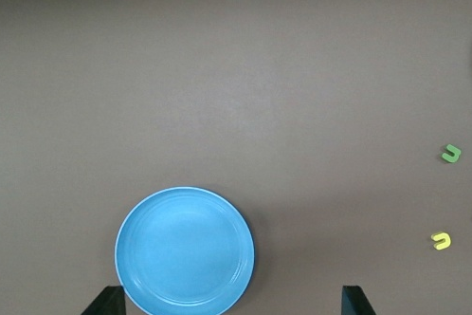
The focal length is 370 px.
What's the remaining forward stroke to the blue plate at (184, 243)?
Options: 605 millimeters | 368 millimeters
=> 368 millimeters
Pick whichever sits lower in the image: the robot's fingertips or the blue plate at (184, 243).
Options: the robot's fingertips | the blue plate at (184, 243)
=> the robot's fingertips
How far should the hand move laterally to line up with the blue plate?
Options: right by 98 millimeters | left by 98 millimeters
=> left by 98 millimeters
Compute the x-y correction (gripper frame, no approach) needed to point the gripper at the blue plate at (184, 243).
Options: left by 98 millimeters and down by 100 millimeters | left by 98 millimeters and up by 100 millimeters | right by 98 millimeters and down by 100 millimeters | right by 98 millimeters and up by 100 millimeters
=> left by 98 millimeters and down by 100 millimeters
